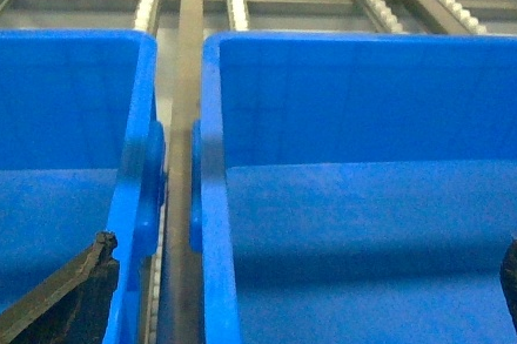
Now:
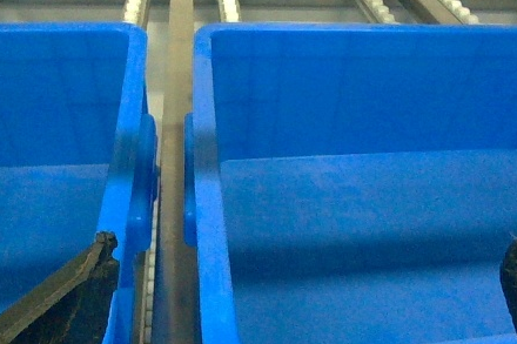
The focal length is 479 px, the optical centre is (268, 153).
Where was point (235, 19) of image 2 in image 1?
[244, 27]
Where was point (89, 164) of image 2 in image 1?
[98, 169]
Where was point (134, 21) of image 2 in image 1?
[144, 28]
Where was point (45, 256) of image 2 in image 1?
[53, 259]
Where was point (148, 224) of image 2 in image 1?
[155, 229]
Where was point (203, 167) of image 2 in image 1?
[210, 172]
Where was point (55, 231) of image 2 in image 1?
[63, 235]
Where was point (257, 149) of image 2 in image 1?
[264, 156]
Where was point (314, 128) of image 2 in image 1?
[320, 136]
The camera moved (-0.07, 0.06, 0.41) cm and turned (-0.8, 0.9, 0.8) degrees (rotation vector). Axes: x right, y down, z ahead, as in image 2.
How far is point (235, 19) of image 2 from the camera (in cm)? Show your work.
In image 1: (244, 27)
Lens distortion: small
Without the rotation = (244, 27) rotated by (0.8, -0.9, -0.8) degrees = (235, 20)
Disparity in y = 20 - 19 = 1 px, too small to triangulate
Estimated depth ≈ 82.8 cm
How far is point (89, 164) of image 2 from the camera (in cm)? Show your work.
In image 1: (98, 169)
Lens distortion: small
Without the rotation = (98, 169) rotated by (0.8, -0.9, -0.8) degrees = (90, 165)
Disparity in x = 90 - 89 = 1 px, too small to triangulate
Estimated depth ≈ 49.0 cm
